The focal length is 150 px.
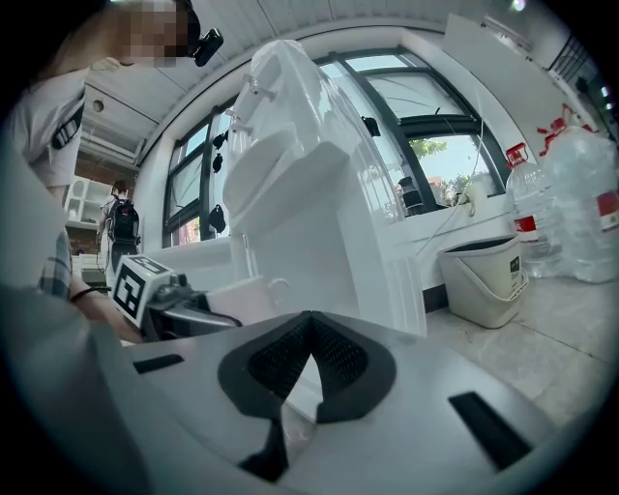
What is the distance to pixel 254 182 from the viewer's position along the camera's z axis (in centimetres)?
18.8

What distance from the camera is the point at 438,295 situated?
0.451 metres

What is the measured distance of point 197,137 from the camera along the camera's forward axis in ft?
4.970

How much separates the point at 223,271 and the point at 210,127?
2.122 metres

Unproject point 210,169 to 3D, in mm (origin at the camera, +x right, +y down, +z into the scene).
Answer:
(-1095, -800, 1297)

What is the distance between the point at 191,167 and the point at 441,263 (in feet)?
7.811

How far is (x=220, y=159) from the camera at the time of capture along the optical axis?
1.277 meters

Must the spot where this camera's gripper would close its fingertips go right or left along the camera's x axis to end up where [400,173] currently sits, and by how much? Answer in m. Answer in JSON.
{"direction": "right", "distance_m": 0.598}

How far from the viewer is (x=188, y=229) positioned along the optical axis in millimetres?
1424

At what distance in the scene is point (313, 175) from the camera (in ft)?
0.511

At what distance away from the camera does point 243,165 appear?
0.567 ft

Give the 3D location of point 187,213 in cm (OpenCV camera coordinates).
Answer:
(-137.1, -33.4, 130.7)

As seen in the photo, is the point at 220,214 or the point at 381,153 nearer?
the point at 381,153

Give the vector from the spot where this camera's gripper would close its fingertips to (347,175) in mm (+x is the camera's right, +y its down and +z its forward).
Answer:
(45, -126, 39)

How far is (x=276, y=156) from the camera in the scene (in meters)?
0.153

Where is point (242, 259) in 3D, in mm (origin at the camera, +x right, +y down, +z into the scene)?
(-158, 37, 314)

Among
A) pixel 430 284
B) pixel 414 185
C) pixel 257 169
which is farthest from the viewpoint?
pixel 414 185

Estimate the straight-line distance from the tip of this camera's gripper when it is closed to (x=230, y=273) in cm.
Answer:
29.4

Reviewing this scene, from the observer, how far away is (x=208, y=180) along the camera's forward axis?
1277 mm

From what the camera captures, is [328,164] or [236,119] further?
[236,119]

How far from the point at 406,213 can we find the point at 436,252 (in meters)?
0.332

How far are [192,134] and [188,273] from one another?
9.013ft

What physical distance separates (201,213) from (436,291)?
5.864ft

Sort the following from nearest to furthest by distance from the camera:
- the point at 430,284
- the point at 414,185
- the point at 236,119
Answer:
the point at 236,119 < the point at 430,284 < the point at 414,185

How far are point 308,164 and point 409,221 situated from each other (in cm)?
57.3

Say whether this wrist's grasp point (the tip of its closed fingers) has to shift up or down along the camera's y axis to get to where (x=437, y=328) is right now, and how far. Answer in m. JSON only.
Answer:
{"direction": "down", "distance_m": 0.229}

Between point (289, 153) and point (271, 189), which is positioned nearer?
point (289, 153)
